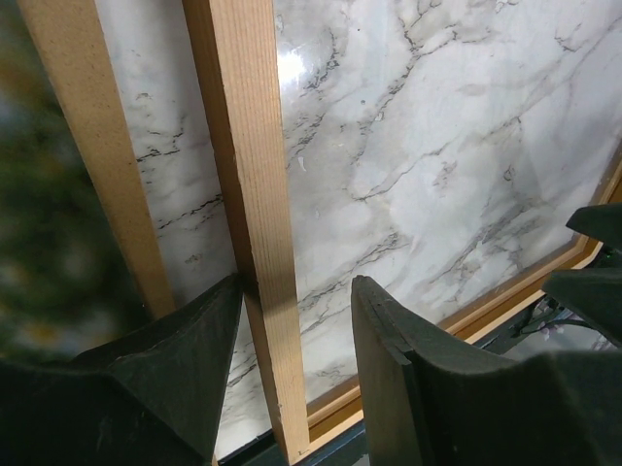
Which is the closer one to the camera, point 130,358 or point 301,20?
point 130,358

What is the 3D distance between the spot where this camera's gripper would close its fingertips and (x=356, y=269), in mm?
51

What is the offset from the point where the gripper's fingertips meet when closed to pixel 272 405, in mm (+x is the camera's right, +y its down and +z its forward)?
(-15, 70, 50)

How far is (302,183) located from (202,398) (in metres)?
0.081

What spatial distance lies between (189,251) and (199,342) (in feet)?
0.150

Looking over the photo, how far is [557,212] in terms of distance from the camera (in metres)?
0.300

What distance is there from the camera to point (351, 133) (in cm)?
14.3

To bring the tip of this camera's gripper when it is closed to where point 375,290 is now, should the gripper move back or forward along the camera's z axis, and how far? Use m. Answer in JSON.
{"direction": "back", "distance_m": 0.027}

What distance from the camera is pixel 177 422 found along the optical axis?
7.8cm

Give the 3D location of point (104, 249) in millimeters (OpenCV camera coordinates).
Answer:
(-60, 4, 108)

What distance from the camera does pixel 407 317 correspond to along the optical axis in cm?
9.7

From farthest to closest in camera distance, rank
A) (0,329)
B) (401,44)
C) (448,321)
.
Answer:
(448,321)
(401,44)
(0,329)

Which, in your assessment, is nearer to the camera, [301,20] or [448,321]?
[301,20]

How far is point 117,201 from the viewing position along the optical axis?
10.3cm

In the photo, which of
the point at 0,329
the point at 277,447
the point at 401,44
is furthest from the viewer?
the point at 277,447

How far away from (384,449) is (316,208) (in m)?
0.092

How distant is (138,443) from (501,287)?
314 mm

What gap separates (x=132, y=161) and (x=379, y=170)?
3.87 inches

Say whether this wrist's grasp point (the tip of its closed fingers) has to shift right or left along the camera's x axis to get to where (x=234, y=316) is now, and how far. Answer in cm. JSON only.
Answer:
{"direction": "left", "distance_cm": 2.1}

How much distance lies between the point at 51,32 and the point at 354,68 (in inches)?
3.38

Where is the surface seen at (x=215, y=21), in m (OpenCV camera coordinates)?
(-0.023, -0.050, 0.088)

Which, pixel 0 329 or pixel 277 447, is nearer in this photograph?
pixel 0 329

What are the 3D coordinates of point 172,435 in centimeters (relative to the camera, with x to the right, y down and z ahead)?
(-2.8, 3.9, 7.5)

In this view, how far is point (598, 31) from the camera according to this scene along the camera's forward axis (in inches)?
7.70

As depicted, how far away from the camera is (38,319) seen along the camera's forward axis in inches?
4.26

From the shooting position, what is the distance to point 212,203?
12.6 cm

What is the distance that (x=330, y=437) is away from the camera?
0.241 metres
